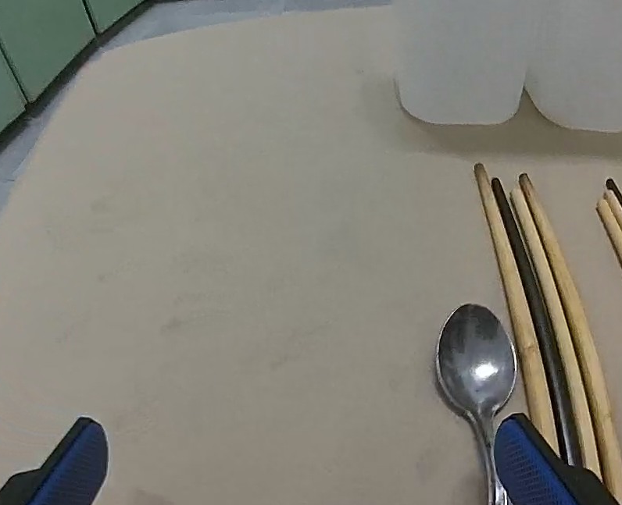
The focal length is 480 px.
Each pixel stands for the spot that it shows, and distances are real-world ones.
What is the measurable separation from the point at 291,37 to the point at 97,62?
0.15 meters

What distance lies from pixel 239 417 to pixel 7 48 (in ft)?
4.85

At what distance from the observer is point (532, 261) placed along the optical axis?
0.16 metres

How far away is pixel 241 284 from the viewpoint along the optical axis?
0.561 feet

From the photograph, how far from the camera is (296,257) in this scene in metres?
0.18

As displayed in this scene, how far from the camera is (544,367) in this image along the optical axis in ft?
0.44

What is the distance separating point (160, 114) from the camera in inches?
9.90

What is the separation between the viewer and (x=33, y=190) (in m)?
0.23

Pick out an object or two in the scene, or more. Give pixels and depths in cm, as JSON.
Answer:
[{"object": "white two-compartment utensil holder", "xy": [521, 8], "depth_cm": 17.8}, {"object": "metal spoon", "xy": [478, 368], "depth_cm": 13.0}, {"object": "round table", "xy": [185, 258], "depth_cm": 18.1}]

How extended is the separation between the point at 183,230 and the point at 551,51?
188 mm

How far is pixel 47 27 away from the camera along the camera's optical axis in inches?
49.81

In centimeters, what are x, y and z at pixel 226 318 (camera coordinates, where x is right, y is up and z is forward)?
(-2.9, -2.3, 16.2)

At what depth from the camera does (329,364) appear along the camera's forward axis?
0.15 meters

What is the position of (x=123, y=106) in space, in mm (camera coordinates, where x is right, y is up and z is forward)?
(-112, 89, 264)

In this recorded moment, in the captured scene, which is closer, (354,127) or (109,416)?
(109,416)

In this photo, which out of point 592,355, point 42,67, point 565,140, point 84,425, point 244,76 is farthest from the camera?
point 42,67

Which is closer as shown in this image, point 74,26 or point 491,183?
point 491,183

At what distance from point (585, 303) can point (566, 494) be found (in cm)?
9.9
